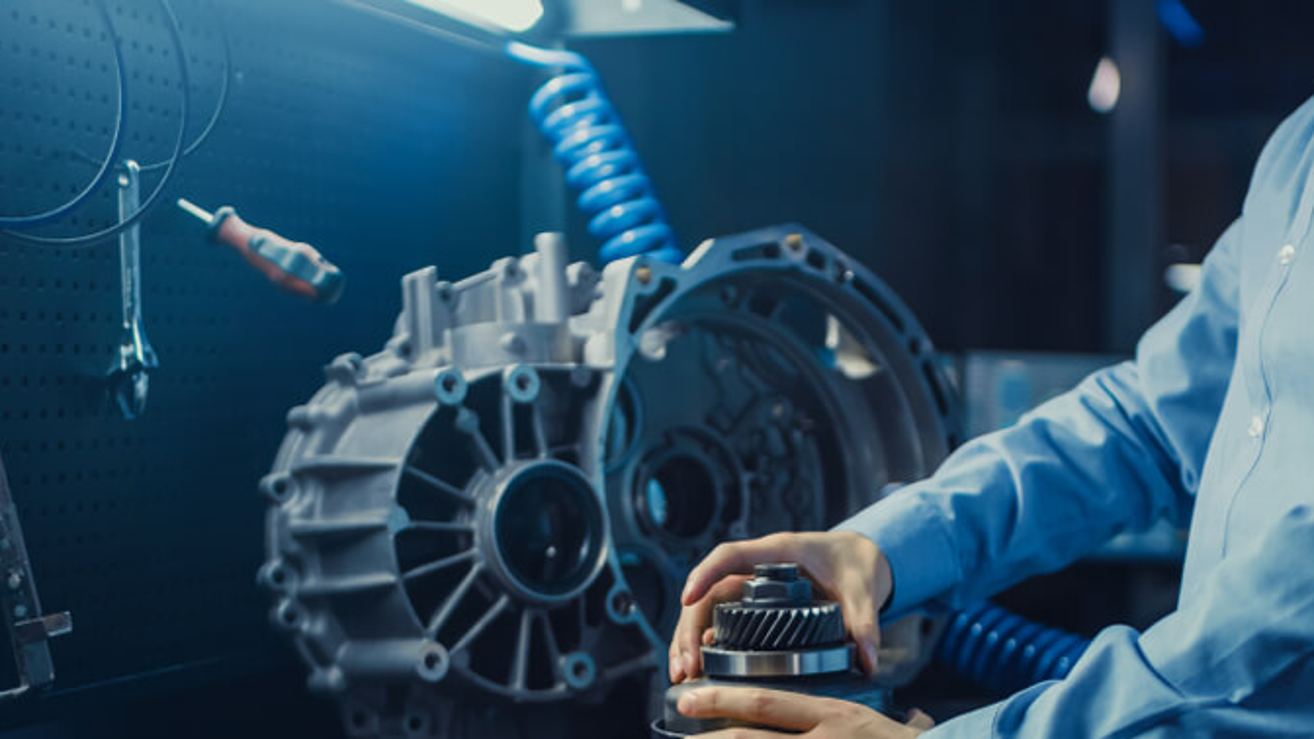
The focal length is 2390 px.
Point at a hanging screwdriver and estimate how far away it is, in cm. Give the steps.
Pixel: (272, 255)
Endpoints: (176, 200), (339, 292)
Apparent span = √((339 − 176)² + (292 − 200)²) = 187 px
True span ≈ 13.6 cm
Distance = focal length × true span ÷ apparent span = 2390 × 13.6 ÷ 187 = 173.8 cm
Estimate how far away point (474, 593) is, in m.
1.80
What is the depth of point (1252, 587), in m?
1.34
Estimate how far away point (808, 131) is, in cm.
239.9
